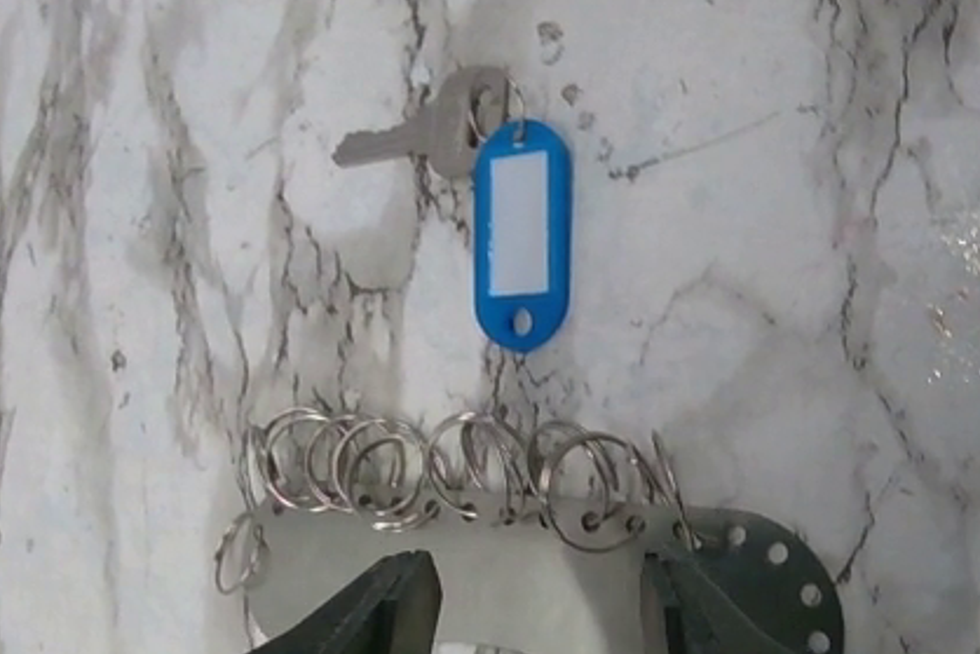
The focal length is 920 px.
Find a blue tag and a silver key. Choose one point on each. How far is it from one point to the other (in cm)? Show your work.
Blue tag: at (526, 191), depth ≈ 19.5 cm
Silver key: at (446, 127), depth ≈ 20.9 cm
Offset across the image ≈ 2.7 cm
Depth offset = 20.9 - 19.5 = 1.4 cm
Straight-line distance = √(offset across the image² + depth offset²) = √(2.7² + 1.4²) = 3.0 cm
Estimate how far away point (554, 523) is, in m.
0.192
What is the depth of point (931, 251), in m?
0.155
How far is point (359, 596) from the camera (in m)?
0.127
